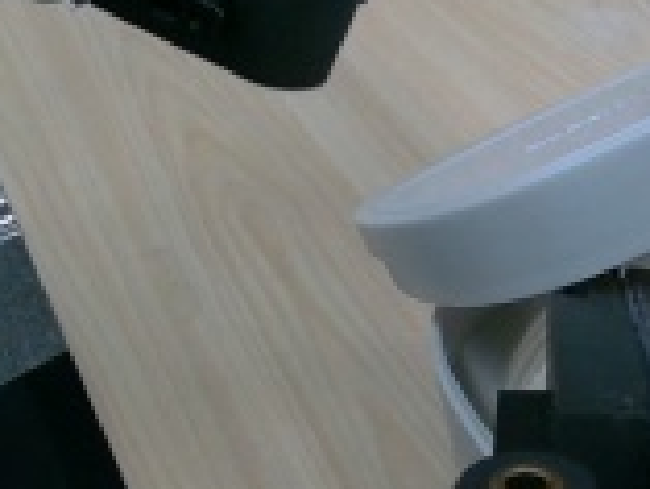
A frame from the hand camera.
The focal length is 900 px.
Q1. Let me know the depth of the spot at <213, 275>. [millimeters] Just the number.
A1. 317

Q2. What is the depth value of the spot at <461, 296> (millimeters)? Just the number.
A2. 110

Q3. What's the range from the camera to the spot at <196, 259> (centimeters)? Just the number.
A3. 32.5

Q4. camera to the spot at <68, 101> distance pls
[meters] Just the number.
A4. 0.402

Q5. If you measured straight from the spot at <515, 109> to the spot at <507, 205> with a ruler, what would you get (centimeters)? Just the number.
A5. 25.3

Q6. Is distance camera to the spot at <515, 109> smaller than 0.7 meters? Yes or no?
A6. Yes.

